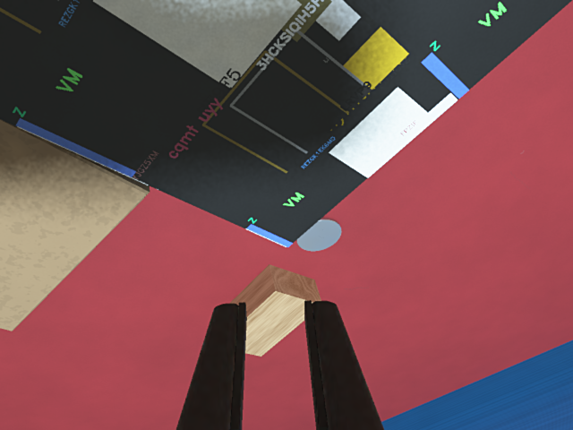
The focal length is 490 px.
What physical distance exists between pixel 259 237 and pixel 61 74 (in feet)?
0.45

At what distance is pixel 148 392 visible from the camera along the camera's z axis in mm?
343

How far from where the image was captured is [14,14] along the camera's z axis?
11.7 centimetres

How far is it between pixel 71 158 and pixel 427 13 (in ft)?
0.39

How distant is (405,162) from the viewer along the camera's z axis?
0.23 metres

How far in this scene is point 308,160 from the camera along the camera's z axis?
171mm

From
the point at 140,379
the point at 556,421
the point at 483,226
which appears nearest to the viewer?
the point at 483,226

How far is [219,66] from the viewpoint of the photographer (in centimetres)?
13.8

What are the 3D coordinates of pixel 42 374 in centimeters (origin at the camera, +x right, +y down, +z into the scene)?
(-15.2, 9.9, 29.8)

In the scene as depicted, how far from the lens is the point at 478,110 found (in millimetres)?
219

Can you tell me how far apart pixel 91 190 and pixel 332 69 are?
92 millimetres

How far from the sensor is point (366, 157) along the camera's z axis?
17.6 centimetres

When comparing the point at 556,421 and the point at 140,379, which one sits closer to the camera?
the point at 140,379

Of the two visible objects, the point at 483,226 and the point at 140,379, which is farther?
the point at 140,379

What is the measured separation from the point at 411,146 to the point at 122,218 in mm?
131

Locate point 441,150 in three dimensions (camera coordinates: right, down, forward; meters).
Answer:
(0.072, -0.030, 0.232)

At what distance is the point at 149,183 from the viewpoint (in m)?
0.16
